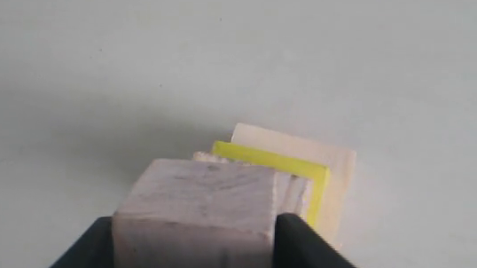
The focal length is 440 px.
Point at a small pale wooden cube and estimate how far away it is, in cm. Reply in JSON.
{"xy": [194, 223], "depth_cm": 9.8}
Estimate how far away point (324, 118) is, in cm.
35.5
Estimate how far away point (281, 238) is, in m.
0.11
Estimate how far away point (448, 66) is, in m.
0.33
